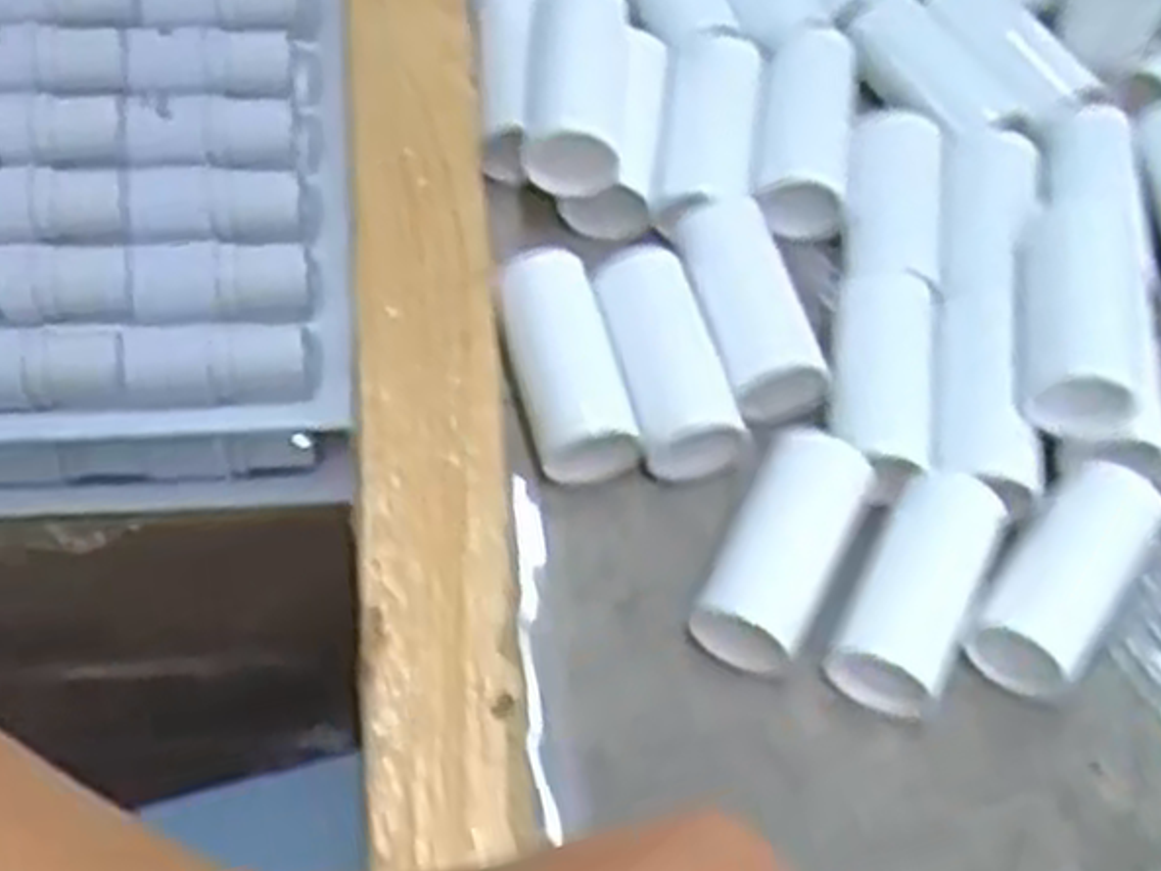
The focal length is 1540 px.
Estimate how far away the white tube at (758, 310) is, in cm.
32.8
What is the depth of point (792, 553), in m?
0.296
